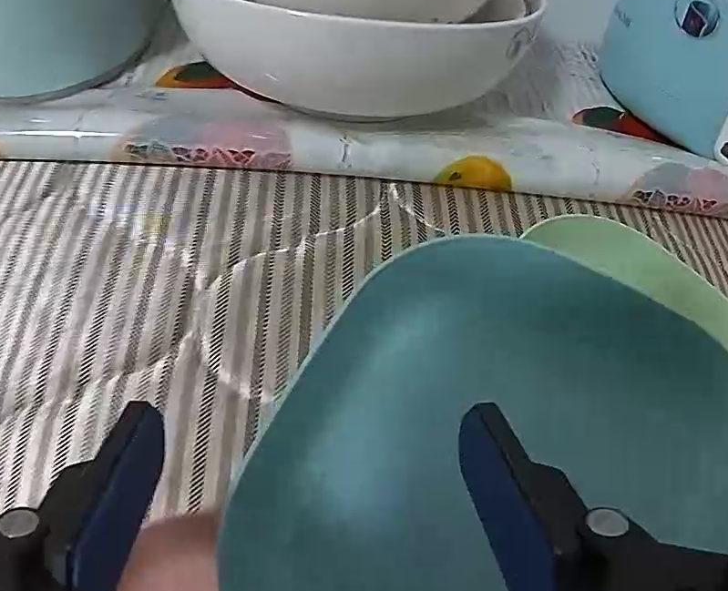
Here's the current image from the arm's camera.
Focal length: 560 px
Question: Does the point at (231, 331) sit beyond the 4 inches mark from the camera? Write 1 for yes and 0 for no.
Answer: 1

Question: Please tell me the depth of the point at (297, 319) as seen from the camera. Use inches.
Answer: 8.2 inches, roughly.

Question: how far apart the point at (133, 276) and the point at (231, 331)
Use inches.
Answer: 1.9 inches or so.

